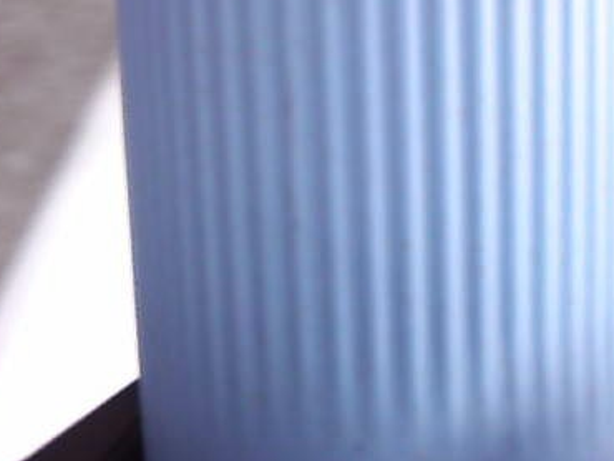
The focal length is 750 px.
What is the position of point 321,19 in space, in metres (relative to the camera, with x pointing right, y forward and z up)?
(0.001, 0.062, 0.018)

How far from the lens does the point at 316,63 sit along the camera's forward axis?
0.062 metres

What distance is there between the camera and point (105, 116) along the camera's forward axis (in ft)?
1.464

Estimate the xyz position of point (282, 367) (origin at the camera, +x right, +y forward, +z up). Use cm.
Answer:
(-0.2, 6.7, -1.2)

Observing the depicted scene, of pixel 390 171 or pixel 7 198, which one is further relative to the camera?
pixel 7 198

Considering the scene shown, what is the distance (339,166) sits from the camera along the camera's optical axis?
0.207 ft

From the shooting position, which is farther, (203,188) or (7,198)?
(7,198)

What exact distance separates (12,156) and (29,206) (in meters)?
0.028

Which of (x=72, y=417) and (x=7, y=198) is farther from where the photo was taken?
(x=7, y=198)

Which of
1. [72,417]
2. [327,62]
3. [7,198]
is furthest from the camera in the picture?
[7,198]

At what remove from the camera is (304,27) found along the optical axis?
0.204 feet

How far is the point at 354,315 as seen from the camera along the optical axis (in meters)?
0.065

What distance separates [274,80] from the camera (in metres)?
0.064

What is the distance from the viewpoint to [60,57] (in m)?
0.445

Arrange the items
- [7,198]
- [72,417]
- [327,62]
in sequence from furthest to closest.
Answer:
[7,198] > [72,417] > [327,62]

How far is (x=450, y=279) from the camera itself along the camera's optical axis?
0.064 m

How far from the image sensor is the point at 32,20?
0.444 metres

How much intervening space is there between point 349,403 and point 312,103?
2.6cm

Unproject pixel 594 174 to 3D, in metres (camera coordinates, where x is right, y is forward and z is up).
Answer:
(0.027, 0.067, 0.005)

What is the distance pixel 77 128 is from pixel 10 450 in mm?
178

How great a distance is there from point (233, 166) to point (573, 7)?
0.033 meters

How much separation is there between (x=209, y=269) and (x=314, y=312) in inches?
0.42

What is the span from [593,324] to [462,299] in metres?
0.015
